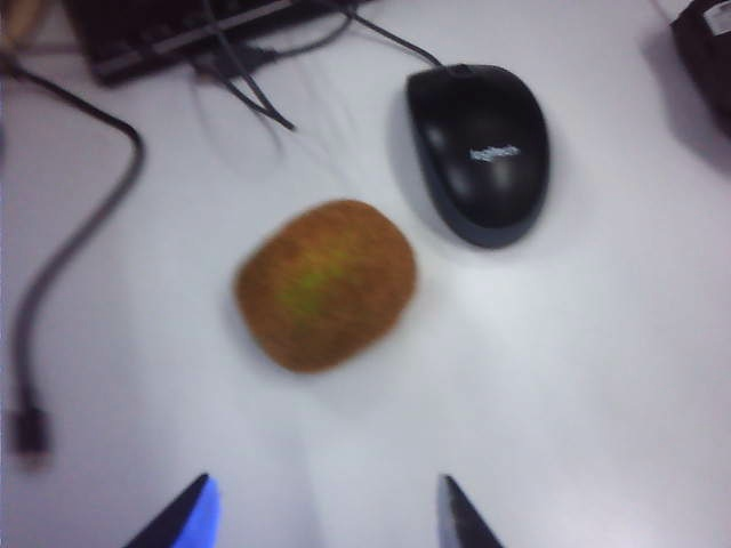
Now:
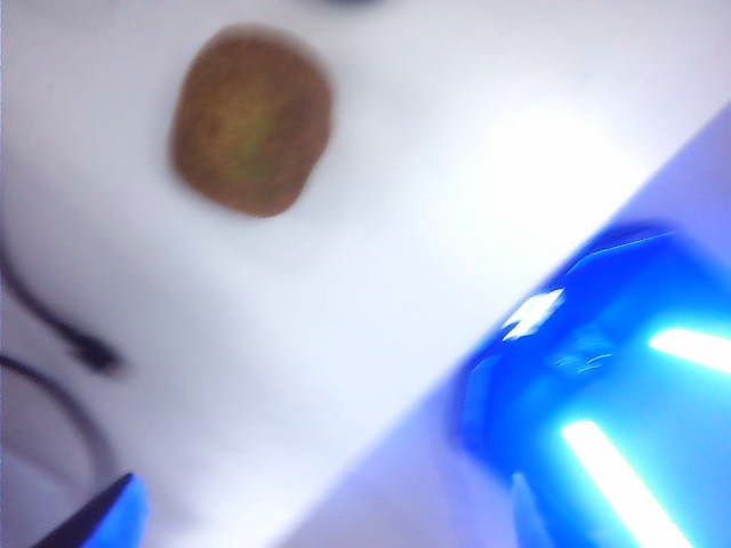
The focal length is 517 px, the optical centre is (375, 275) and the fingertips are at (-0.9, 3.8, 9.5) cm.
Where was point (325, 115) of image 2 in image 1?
[399, 300]
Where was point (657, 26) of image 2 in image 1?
out of view
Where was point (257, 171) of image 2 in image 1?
[305, 306]
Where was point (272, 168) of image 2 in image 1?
[321, 310]
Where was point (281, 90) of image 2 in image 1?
[366, 251]
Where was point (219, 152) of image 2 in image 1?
[282, 274]
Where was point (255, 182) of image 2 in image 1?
[297, 313]
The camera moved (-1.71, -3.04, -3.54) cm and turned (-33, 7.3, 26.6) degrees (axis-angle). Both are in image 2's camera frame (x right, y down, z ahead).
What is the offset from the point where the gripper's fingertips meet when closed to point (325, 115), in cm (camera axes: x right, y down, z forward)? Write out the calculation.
In image 1: (399, 300)
Lens distortion: small
With the camera's turn undone = (399, 300) rotated by (33, -7.3, -26.6) degrees = (265, -14)
Disparity in y = -14 - 115 = -129 px
Pixels from centre = -14 - 275 = -289 px
Depth = (focal length × move down - pixels from centre × move ahead) / disparity = (517 × (-3.04) - (-289) × (-3.54)) / (-129) = (-1571.68 - 1023.06) / (-129) = -2594.74 / (-129) = 20.1 cm
Right of the camera = (x - centre x) × depth / focal length = (325 - 375) × 20.1 / 517 = -1.9 cm
Down from the camera = (y - centre y) × depth / focal length = (115 - 275) × 20.1 / 517 = -6.2 cm
Offset = (right, down, depth) - fingertips = (-1.9, -6.2, 20.1) - (-0.9, 3.8, 9.5) = (-1.0, -10.0, 10.6) cm
Between the fingers? no
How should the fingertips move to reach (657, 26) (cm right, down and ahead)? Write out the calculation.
In image 1: out of view, so can't triangulate
Depth by eye ≈ 22.9 cm
Right of the camera = (x - centre x) × depth / focal length = (657 - 375) × 22.9 / 517 = 12.5 cm
Down from the camera = (y - centre y) × depth / focal length = (26 - 275) × 22.9 / 517 = -11.0 cm
Offset = (right, down, depth) - fingertips = (12.5, -11.0, 22.9) - (-0.9, 3.8, 9.5) = (13.4, -14.8, 13.4) cm
Between the fingers? no
